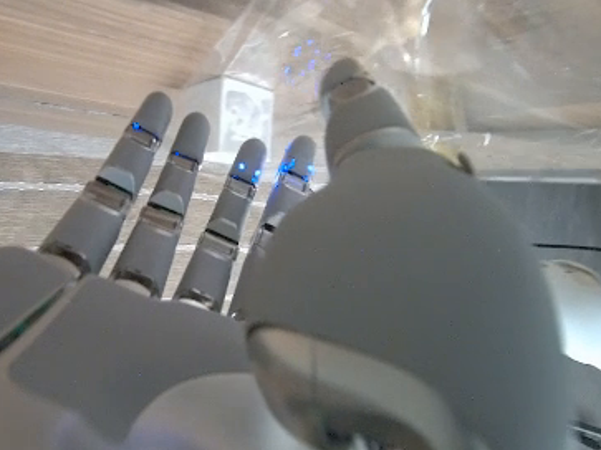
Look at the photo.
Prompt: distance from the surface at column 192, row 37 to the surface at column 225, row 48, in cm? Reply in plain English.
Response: Straight-line distance, the surface at column 192, row 37 to the surface at column 225, row 48: 2.2 cm.

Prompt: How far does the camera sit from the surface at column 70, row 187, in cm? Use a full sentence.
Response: From the lens, the surface at column 70, row 187 is about 61.8 cm away.

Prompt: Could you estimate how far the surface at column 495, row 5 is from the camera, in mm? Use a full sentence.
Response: The depth of the surface at column 495, row 5 is 167 mm.

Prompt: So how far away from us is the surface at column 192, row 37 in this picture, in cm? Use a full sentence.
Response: In camera coordinates, the surface at column 192, row 37 has a depth of 19.7 cm.

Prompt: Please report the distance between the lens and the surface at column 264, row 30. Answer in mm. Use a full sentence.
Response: The distance between the lens and the surface at column 264, row 30 is 189 mm.

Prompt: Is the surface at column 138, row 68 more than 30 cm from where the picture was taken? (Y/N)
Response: N

